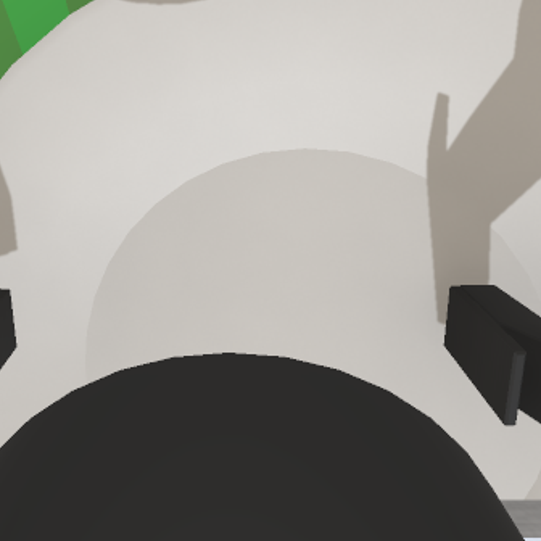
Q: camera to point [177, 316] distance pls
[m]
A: I'd say 0.162 metres.
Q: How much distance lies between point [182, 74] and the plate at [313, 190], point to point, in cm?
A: Straight line: 4.4 centimetres.
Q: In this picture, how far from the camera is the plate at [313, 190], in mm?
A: Its depth is about 151 millimetres.
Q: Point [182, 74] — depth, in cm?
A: I'd say 14.0 centimetres.
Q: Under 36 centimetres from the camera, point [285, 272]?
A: Yes.
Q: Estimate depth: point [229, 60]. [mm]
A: Estimated at 138 millimetres.
